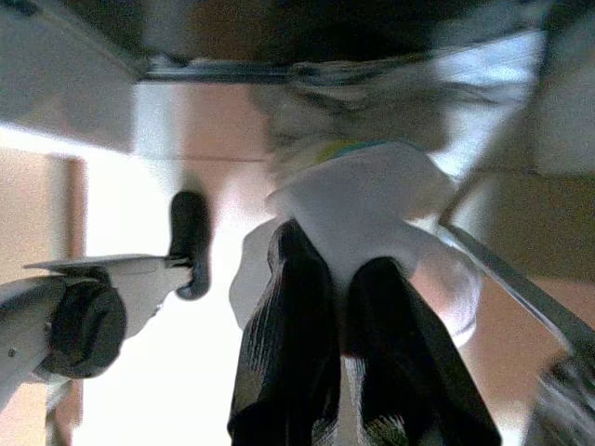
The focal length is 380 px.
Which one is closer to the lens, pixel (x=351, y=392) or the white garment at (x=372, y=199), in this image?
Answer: pixel (x=351, y=392)
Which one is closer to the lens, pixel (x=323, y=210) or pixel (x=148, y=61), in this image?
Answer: pixel (x=323, y=210)
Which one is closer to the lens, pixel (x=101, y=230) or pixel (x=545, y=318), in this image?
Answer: pixel (x=545, y=318)
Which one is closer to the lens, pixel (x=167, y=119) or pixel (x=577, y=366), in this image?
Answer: pixel (x=577, y=366)
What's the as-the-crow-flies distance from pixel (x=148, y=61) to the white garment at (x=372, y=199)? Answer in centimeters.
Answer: 68.4
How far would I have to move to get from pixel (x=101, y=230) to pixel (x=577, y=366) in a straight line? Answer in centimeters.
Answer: 69.5
